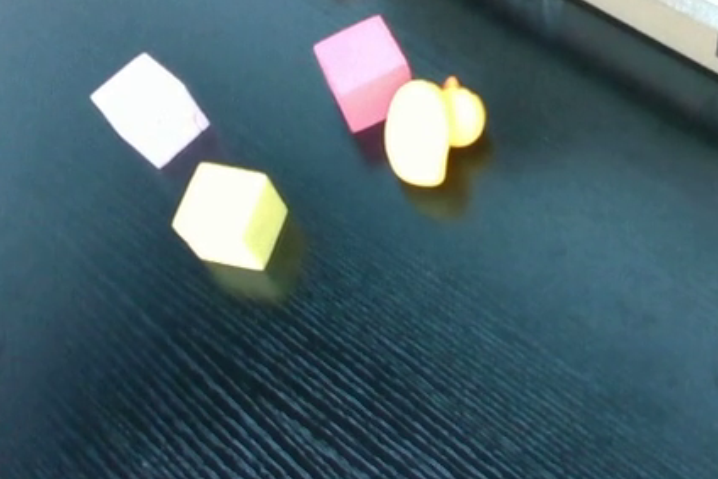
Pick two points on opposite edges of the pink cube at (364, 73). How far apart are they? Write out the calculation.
True size ≈ 3.9 cm
Endpoints: (331, 91), (402, 55)
Size in the image = √((402 − 331)² + (91 − 55)²) = 80 px
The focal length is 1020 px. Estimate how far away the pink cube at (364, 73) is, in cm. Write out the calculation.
Depth = focal length × true size ÷ size in the image = 1020 × 3.9 ÷ 80 = 49.7 cm
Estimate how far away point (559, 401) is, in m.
0.430
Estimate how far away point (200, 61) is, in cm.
56.8
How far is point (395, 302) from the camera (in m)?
0.463
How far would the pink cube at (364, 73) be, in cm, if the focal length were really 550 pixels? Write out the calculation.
Depth = focal length × true size ÷ size in the image = 550 × 3.9 ÷ 80 = 26.8 cm
